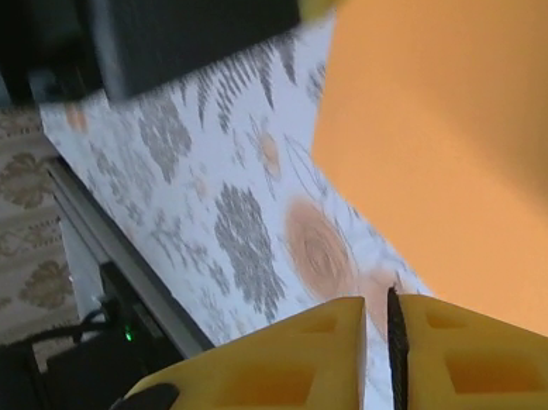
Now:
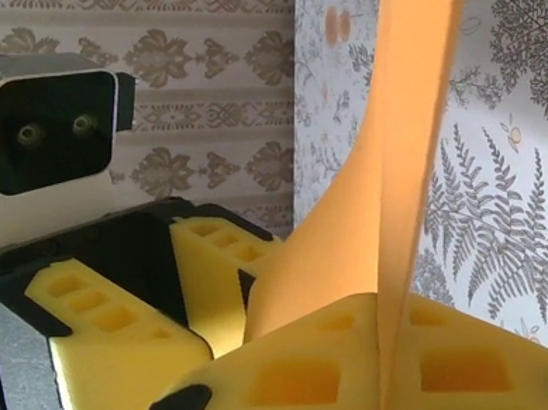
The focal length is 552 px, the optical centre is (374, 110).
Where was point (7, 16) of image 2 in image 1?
out of view
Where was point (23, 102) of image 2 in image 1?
moved
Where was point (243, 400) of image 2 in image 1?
on the gripper
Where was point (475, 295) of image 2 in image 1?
[205, 112]
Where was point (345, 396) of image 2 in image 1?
on the gripper
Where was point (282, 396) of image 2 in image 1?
on the gripper
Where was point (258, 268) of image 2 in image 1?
moved
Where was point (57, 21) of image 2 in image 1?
out of view
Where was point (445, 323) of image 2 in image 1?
on the gripper
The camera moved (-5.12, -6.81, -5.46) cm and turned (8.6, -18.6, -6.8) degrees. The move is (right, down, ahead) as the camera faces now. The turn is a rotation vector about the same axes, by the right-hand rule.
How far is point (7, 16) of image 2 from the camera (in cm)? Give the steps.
Same point in image 1: out of view, so can't triangulate
Depth: about 57.7 cm
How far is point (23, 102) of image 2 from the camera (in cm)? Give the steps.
Same point in image 1: it moved, so can't triangulate
Depth: about 17.5 cm
